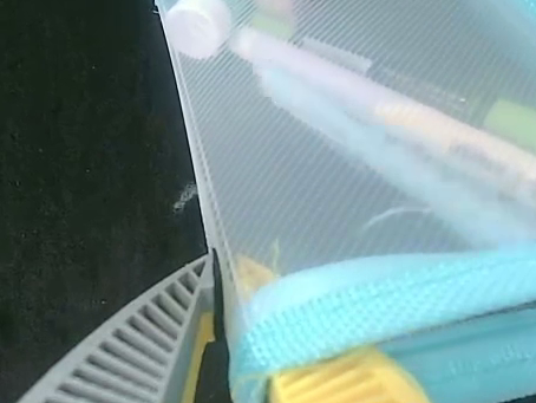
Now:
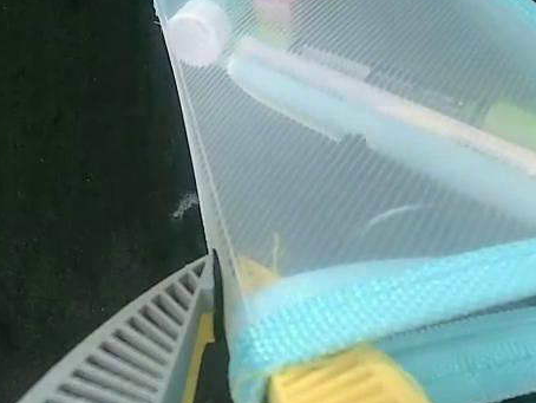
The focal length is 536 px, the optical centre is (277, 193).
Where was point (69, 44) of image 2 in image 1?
[67, 31]
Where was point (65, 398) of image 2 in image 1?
on the gripper
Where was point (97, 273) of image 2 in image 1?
[98, 265]
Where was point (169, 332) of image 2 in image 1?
on the gripper
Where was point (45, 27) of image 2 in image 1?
[43, 14]
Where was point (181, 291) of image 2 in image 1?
on the gripper
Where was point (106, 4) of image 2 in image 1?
out of view
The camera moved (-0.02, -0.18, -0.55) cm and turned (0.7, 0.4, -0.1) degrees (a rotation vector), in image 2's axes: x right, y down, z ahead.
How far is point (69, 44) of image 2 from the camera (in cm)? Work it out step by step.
Match in image 1: (67, 31)
Lens distortion: small
Corrected for the turn = (67, 31) rotated by (-0.7, -0.4, 0.1) degrees = (64, 37)
Parallax in y = 37 − 44 = -7 px, too small to triangulate
Estimated depth ≈ 26.0 cm
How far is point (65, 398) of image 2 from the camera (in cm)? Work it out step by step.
Match in image 1: it moves with the camera, so can't triangulate
Estimated depth ≈ 8.1 cm
